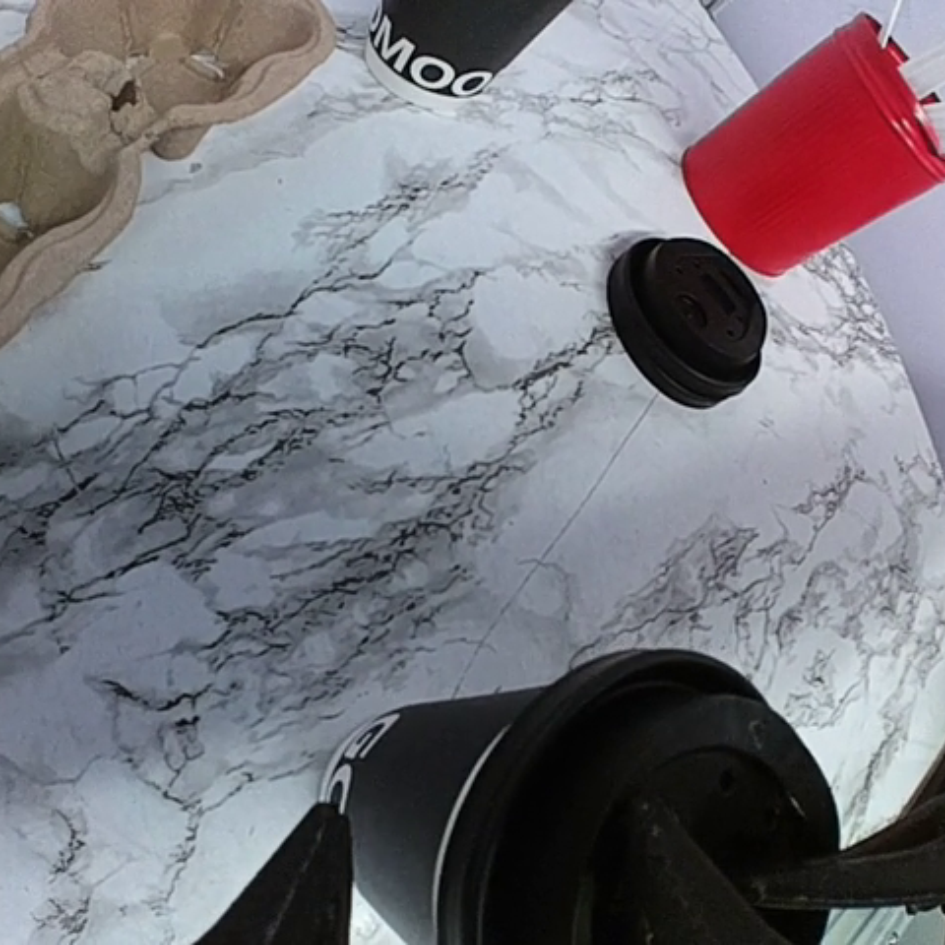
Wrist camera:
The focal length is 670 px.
If a person has spotted the cardboard cup carrier, is looking rightward in the picture the right advice for finding the loose black lid?
1) yes
2) no
1
If the robot was trying to centre the cardboard cup carrier, did its aim overshoot to the right?
1) yes
2) no
1
If I put my fingers on the left side of the takeout coffee, from the camera's view, are they between the takeout coffee and the loose black lid?
1) no
2) yes
1
Suppose we store range-from-camera for the cardboard cup carrier and the loose black lid. Which gets the maximum of the two ranges, the loose black lid or the cardboard cup carrier?
1) the loose black lid
2) the cardboard cup carrier
1
Would a student be correct in claiming the camera is closer to the loose black lid than to the takeout coffee?
1) no
2) yes
1
